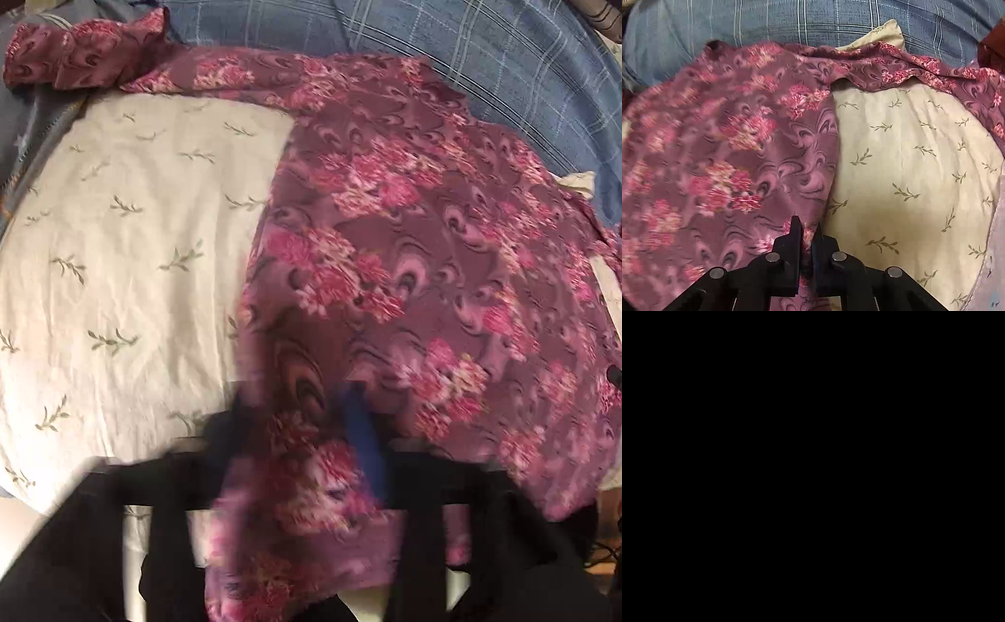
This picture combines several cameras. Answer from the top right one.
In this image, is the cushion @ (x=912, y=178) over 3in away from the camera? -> yes
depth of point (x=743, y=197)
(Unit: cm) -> approx. 13.8cm
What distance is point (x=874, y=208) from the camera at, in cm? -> approx. 13.2cm
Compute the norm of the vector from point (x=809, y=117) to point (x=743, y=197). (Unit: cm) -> approx. 9.7cm
